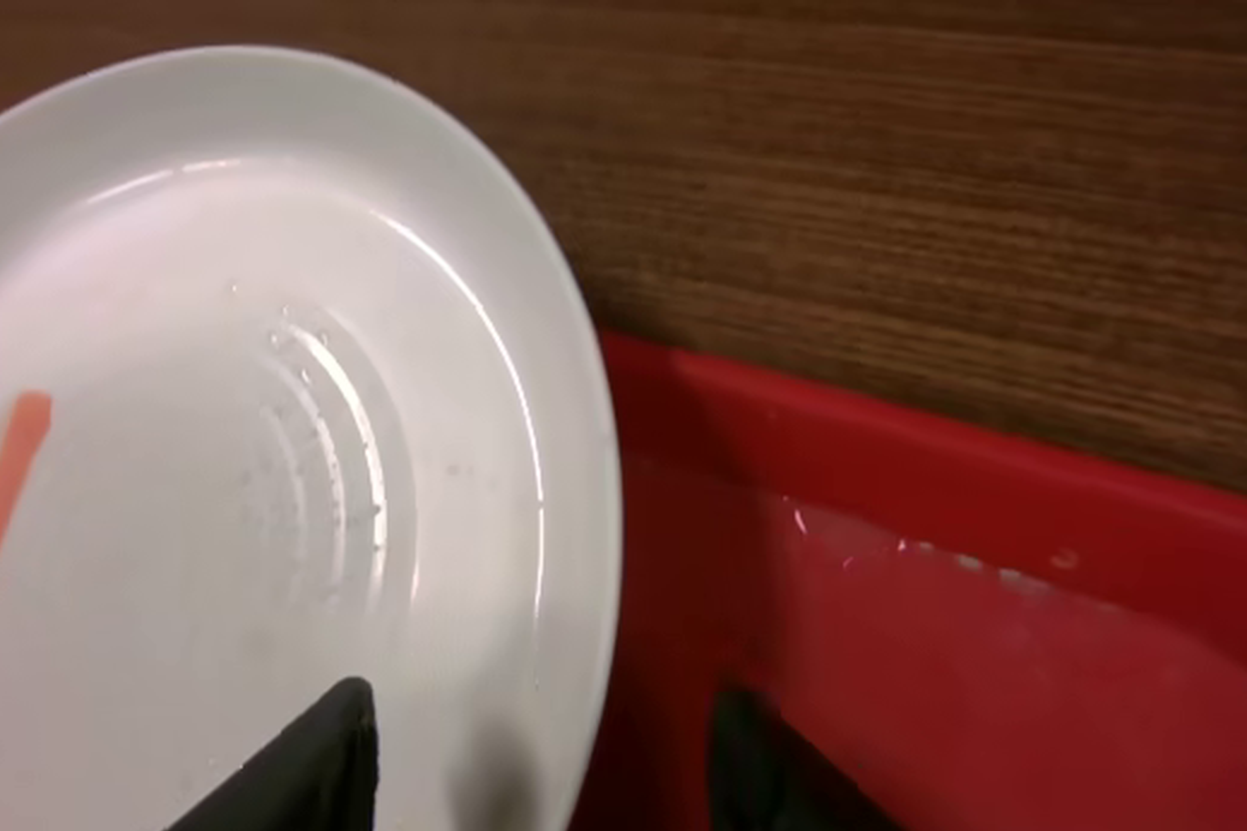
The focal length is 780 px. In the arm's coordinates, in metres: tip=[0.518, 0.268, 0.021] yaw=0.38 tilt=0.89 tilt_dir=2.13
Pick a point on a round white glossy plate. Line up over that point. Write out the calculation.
Round white glossy plate: pixel (200, 469)
Where the gripper would land: (579, 732)
Offset right in the image ≈ -0.069 m
Offset up in the image ≈ 0.046 m
Image right, in the arm's axes = (cos(yaw), sin(yaw)) = (cos(0.38), sin(0.38)) = (0.929, 0.371)
Image up, in the arm's axes = (-sin(yaw), cos(yaw)) = (-0.371, 0.929)
Move = offset right · image right + offset up · image up = -0.069 · (0.929, 0.371) + 0.046 · (-0.371, 0.929) = (-0.081, 0.017) m
New position = tip + move = (0.518, 0.268) + (-0.081, 0.017) = (0.437, 0.285) m
Length of the move = √((-0.081)² + 0.017²) = 0.083 m
Already lined up (within 0.02 m)? 0.083 ≥ 0.02, so no
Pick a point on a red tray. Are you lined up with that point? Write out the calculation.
Red tray: pixel (1065, 712)
Where the gripper would land: (579, 732)
Offset right in the image ≈ 0.067 m
Offset up in the image ≈ 0.002 m
Image right, in the arm's axes = (cos(yaw), sin(yaw)) = (cos(0.38), sin(0.38)) = (0.929, 0.371)
Image up, in the arm's axes = (-sin(yaw), cos(yaw)) = (-0.371, 0.929)
Move = offset right · image right + offset up · image up = 0.067 · (0.929, 0.371) + 0.002 · (-0.371, 0.929) = (0.062, 0.027) m
New position = tip + move = (0.518, 0.268) + (0.062, 0.027) = (0.580, 0.295) m
Length of the move = √(0.062² + 0.027²) = 0.068 m
Lined up (within 0.02 m)? 0.068 ≥ 0.02, so no
